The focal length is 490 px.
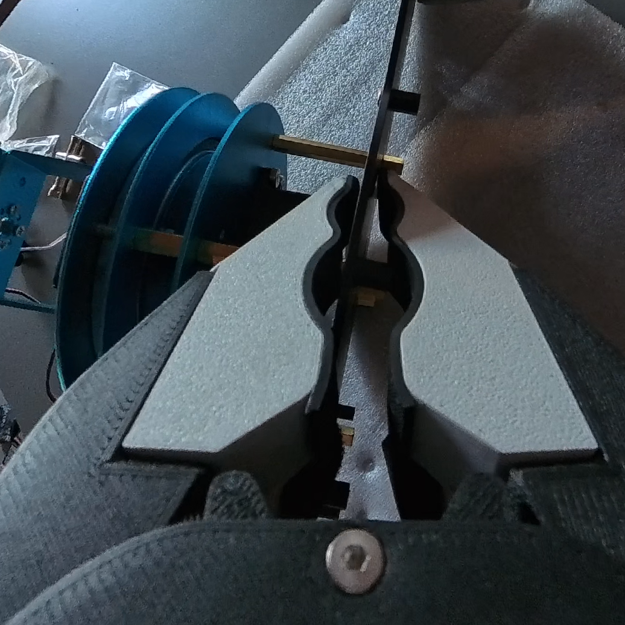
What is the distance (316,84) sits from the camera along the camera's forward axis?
268mm

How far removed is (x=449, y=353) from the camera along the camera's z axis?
3.08 inches

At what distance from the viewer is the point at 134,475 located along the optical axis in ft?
0.231

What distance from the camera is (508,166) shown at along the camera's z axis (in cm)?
21.8

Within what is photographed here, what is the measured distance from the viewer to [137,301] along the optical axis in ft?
0.453

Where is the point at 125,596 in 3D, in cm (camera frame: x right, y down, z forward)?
(-1.7, 2.6, 5.7)

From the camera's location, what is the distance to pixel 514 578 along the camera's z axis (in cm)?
5.3

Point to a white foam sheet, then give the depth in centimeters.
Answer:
(606,176), 19.9 centimeters

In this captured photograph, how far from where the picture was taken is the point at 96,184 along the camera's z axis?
0.128 metres

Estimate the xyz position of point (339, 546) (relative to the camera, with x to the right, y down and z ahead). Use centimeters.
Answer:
(0.4, 2.4, 5.8)

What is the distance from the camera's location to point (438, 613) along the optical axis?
0.169ft
